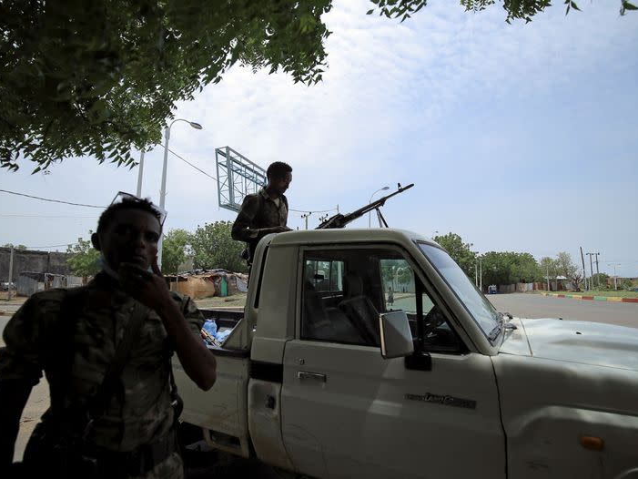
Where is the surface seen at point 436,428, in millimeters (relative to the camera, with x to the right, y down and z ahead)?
(556, 893, 1788)

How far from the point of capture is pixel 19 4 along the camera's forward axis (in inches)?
57.8

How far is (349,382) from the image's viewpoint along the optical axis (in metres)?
2.05

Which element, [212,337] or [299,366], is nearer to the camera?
[299,366]

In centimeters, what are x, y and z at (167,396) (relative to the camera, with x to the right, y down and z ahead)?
(-55, 58, 142)

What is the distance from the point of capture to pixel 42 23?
1.21m

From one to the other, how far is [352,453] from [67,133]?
2414 millimetres

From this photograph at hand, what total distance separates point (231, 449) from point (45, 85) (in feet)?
7.44

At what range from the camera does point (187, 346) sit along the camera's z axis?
129 centimetres

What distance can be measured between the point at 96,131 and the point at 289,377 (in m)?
1.95

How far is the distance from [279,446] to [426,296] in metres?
1.20

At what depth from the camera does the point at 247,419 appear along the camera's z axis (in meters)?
2.32

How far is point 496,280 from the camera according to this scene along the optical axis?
59327 millimetres

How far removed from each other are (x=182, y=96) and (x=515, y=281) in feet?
235

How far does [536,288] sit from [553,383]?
255ft

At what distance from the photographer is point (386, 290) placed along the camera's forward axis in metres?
2.57

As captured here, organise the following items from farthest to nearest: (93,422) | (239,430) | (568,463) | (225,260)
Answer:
(225,260) > (239,430) > (568,463) > (93,422)

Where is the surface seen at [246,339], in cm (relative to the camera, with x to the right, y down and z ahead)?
(-48, 66, 255)

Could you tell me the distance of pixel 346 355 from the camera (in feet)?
6.87

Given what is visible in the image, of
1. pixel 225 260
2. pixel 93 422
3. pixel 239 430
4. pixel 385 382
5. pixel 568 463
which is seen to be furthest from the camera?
pixel 225 260

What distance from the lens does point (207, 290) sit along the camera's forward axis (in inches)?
1102

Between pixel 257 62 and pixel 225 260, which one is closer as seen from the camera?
pixel 257 62

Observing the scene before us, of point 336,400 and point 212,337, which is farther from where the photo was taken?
point 212,337
